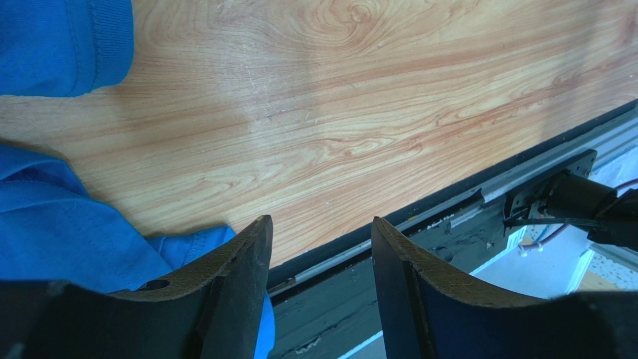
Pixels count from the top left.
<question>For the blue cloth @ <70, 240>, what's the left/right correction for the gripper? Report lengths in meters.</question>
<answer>Something like 0.122 m to the left.</answer>
